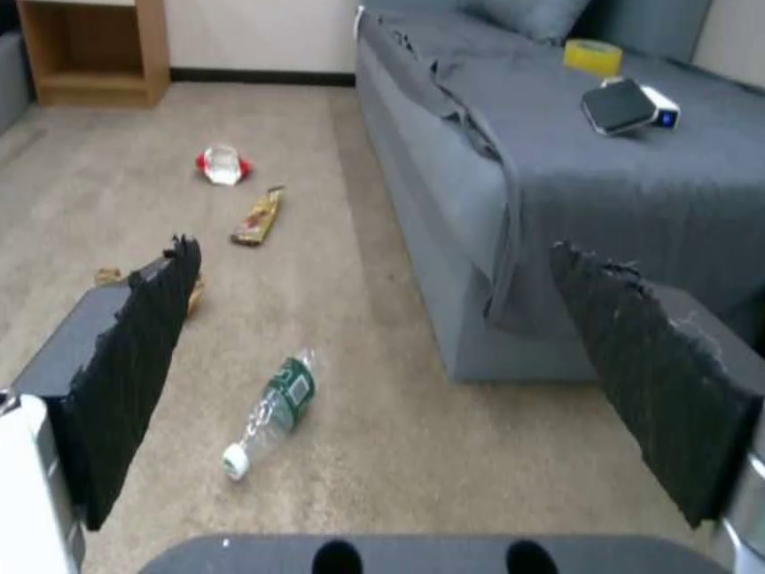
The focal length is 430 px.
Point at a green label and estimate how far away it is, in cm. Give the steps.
Position in the image: (293, 380)
Opposite edges: (283, 397), (312, 377)
Apparent span = sqrt((312 - 283)^2 + (397 - 377)^2) = 35 px
Actual span ≈ 5.3 cm
Depth = focal length * actual span / apparent span = 430 * 5.3 / 35 = 65.1 cm
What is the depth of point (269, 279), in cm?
91.0
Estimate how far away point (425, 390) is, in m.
0.720
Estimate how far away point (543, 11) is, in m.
1.173
